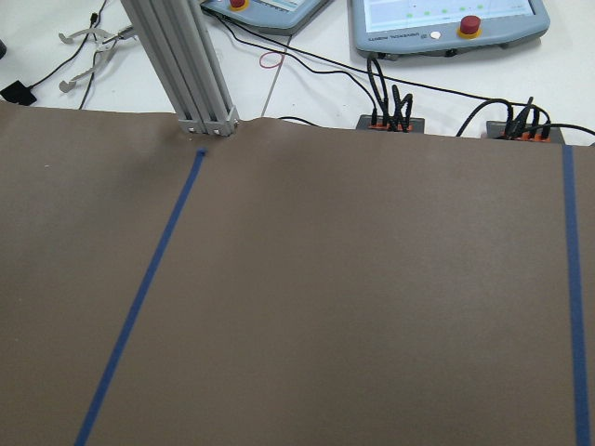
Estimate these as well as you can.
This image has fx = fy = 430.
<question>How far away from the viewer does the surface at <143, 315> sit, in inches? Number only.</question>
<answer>16.5</answer>
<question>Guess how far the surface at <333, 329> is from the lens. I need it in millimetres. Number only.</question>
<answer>387</answer>
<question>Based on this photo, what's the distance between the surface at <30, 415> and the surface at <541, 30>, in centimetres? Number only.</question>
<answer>81.3</answer>
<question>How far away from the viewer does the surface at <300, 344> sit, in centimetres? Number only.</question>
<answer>38.5</answer>
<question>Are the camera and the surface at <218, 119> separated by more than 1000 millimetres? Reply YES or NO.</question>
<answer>NO.</answer>
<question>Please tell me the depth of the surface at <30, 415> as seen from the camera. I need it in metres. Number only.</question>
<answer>0.385</answer>
